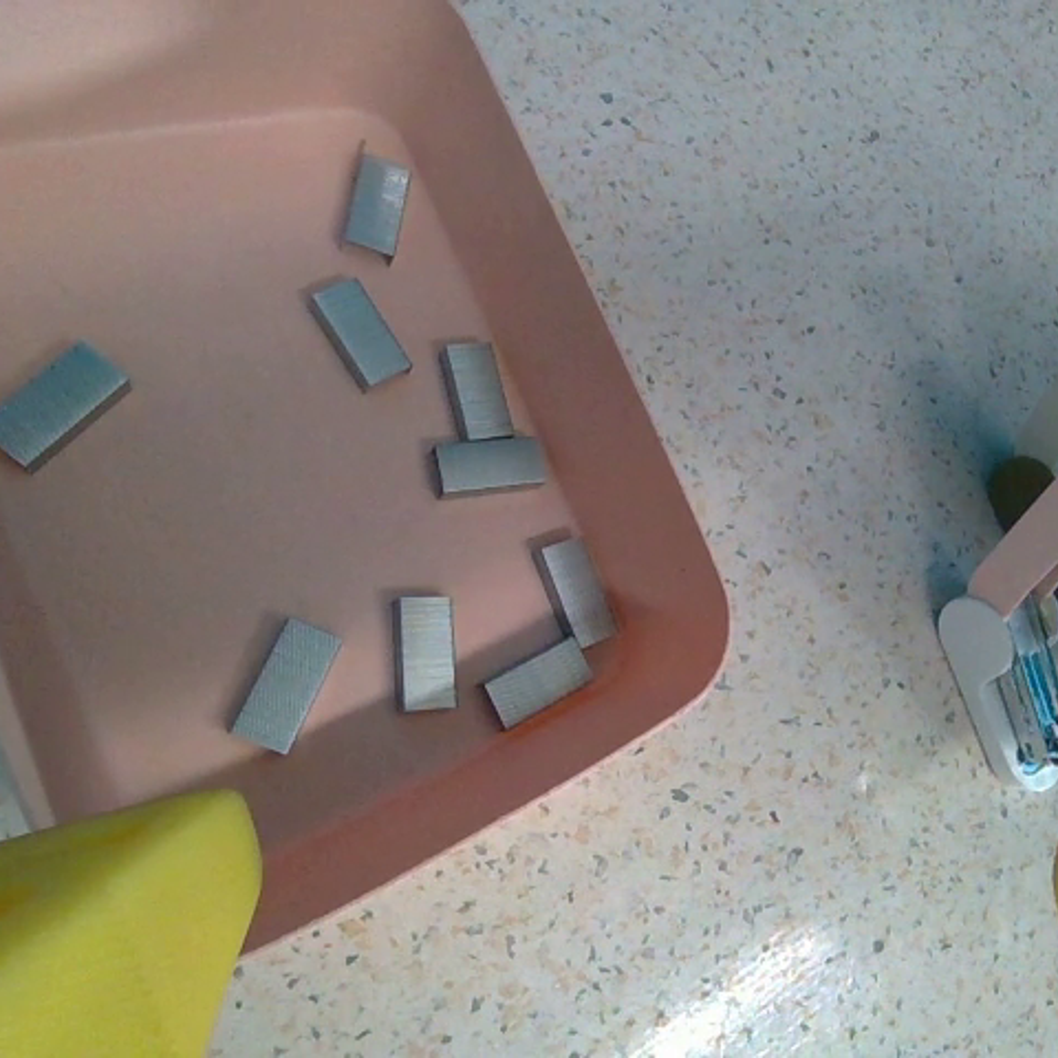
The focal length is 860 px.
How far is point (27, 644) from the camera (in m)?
0.163
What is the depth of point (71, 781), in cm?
16.2
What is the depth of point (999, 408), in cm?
30.9
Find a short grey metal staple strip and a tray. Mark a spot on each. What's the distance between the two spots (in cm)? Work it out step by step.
Short grey metal staple strip: at (60, 402), depth ≈ 17.4 cm
Tray: at (144, 170), depth ≈ 19.6 cm
Offset in the image plane ≈ 5.7 cm
Depth offset = 19.6 − 17.4 = 2.2 cm
Straight-line distance = √(offset in the image plane² + depth offset²) = √(5.7² + 2.2²) = 6.1 cm
